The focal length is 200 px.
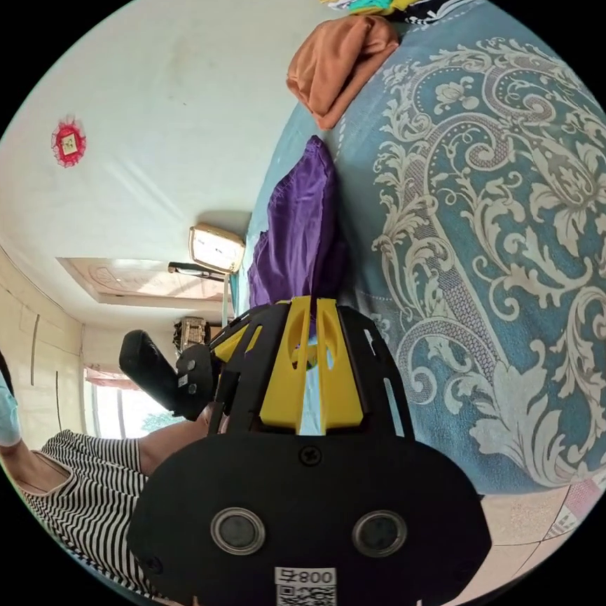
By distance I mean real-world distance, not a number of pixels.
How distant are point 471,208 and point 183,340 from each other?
3189 millimetres

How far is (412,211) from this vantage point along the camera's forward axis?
6.98 inches

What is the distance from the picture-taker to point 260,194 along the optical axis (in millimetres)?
985

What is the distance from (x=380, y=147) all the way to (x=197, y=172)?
1030 millimetres

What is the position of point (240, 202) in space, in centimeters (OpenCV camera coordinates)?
(-38.7, -61.7, 108.0)

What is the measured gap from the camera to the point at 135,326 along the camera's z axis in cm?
282.8

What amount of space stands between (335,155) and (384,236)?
241 mm

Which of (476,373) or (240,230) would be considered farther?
(240,230)

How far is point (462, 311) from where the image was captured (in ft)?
0.42

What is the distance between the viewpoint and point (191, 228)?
113.7cm

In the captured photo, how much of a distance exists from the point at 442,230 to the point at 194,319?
3.21 meters

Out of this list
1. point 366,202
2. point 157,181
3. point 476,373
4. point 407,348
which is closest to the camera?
point 476,373

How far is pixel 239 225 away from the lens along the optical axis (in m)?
1.27

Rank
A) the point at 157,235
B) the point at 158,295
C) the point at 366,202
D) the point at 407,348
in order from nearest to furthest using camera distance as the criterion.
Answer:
the point at 407,348 < the point at 366,202 < the point at 157,235 < the point at 158,295

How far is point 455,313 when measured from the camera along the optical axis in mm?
134

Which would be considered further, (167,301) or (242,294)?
(167,301)

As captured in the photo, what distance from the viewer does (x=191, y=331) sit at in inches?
105.49

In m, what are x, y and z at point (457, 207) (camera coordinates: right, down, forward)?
(0.138, -0.087, 0.130)

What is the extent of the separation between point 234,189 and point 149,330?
347.4cm

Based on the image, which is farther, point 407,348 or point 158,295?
point 158,295

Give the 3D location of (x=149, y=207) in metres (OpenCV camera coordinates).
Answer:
(-0.984, -0.603, 0.939)

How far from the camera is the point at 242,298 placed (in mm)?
1287

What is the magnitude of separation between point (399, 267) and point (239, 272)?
145.2 centimetres
